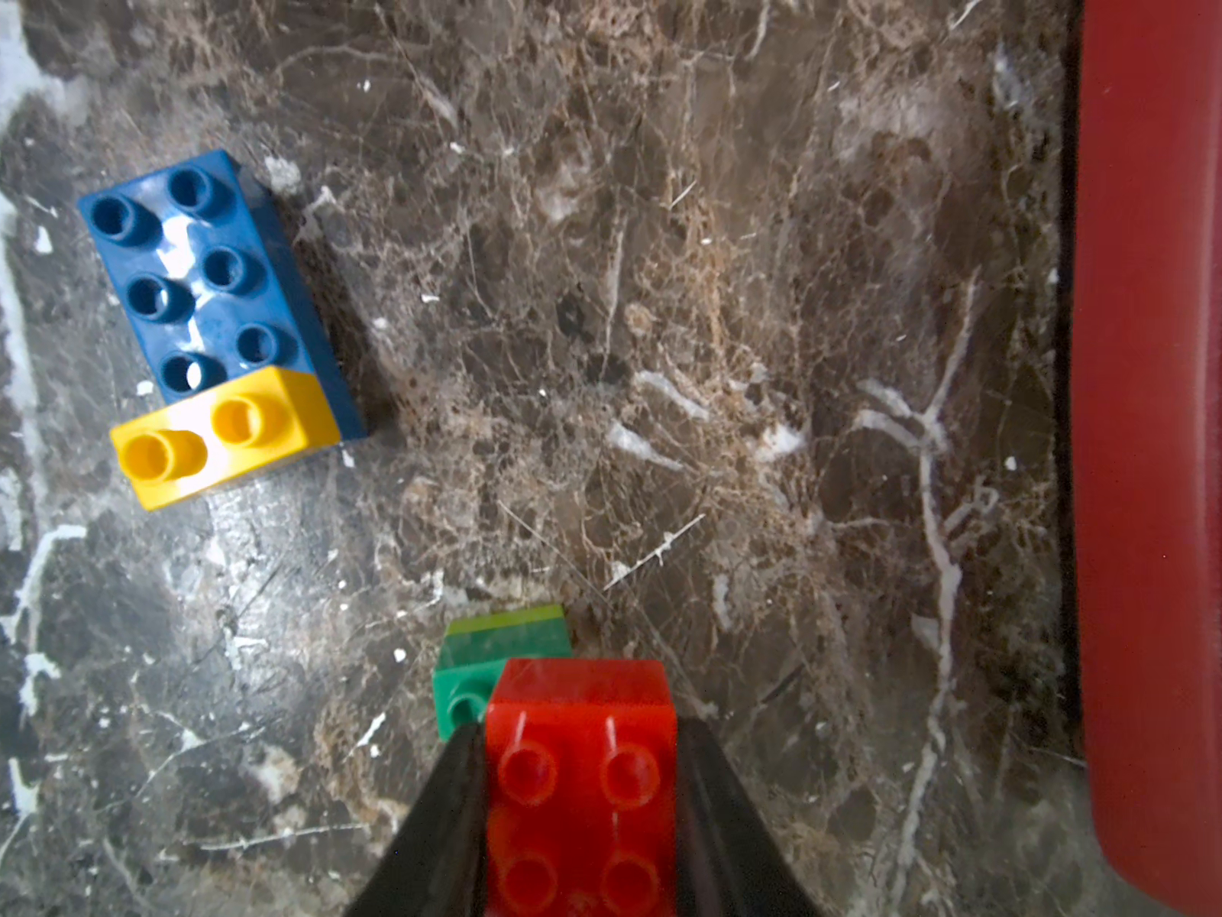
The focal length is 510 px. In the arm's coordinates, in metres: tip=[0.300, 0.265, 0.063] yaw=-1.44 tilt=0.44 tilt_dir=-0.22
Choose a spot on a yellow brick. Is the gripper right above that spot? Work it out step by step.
Yellow brick: at (260, 418)
Going straight down, the gripper lands at: (585, 749)
Error right in the image: about -0.058 m
Error up in the image: about 0.056 m
Image right, in the arm's axes = (cos(yaw), sin(yaw)) = (cos(-1.44), sin(-1.44)) = (0.130, -0.991)
Image up, in the arm's axes = (-sin(yaw), cos(yaw)) = (0.991, 0.130)
Move = error right * image right + error up * image up = -0.058 * (0.130, -0.991) + 0.056 * (0.991, 0.130) = (0.048, 0.065) m
Target = tip + move = (0.300, 0.265) + (0.048, 0.065) = (0.348, 0.330) m
Length of the move = sqrt(0.048^2 + 0.065^2) = 0.081 m
Lined up (within 0.02 m)? 0.081 >= 0.02, so no
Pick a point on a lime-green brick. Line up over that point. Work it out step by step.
Lime-green brick: at (485, 641)
Going straight down, the gripper lands at: (585, 749)
Error right in the image: about -0.019 m
Error up in the image: about 0.006 m
Image right, in the arm's axes = (cos(yaw), sin(yaw)) = (cos(-1.44), sin(-1.44)) = (0.130, -0.991)
Image up, in the arm's axes = (-sin(yaw), cos(yaw)) = (0.991, 0.130)
Move = error right * image right + error up * image up = -0.019 * (0.130, -0.991) + 0.006 * (0.991, 0.130) = (0.003, 0.020) m
Target = tip + move = (0.300, 0.265) + (0.003, 0.020) = (0.303, 0.285) m
Length of the move = sqrt(0.003^2 + 0.020^2) = 0.02022 m
Lined up before the move (within 0.02 m)? 0.02022 >= 0.02, so no
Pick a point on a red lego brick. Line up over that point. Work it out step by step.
Red lego brick: at (581, 717)
Going straight down, the gripper lands at: (585, 749)
Error right in the image: about -0.003 m
Error up in the image: about 0.010 m
Image right, in the arm's axes = (cos(yaw), sin(yaw)) = (cos(-1.44), sin(-1.44)) = (0.130, -0.991)
Image up, in the arm's axes = (-sin(yaw), cos(yaw)) = (0.991, 0.130)
Move = error right * image right + error up * image up = -0.003 * (0.130, -0.991) + 0.010 * (0.991, 0.130) = (0.010, 0.004) m
Target = tip + move = (0.300, 0.265) + (0.010, 0.004) = (0.310, 0.269) m
Length of the move = sqrt(0.010^2 + 0.004^2) = 0.011 m
Lined up before the move (within 0.02 m)? 0.011 < 0.02, so yes
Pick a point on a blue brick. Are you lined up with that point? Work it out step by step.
Blue brick: at (184, 227)
Going straight down, the gripper lands at: (585, 749)
Error right in the image: about -0.082 m
Error up in the image: about 0.095 m
Image right, in the arm's axes = (cos(yaw), sin(yaw)) = (cos(-1.44), sin(-1.44)) = (0.130, -0.991)
Image up, in the arm's axes = (-sin(yaw), cos(yaw)) = (0.991, 0.130)
Move = error right * image right + error up * image up = -0.082 * (0.130, -0.991) + 0.095 * (0.991, 0.130) = (0.083, 0.094) m
Target = tip + move = (0.300, 0.265) + (0.083, 0.094) = (0.383, 0.359) m
Length of the move = sqrt(0.083^2 + 0.094^2) = 0.125 m
Lined up (within 0.02 m)? 0.125 >= 0.02, so no
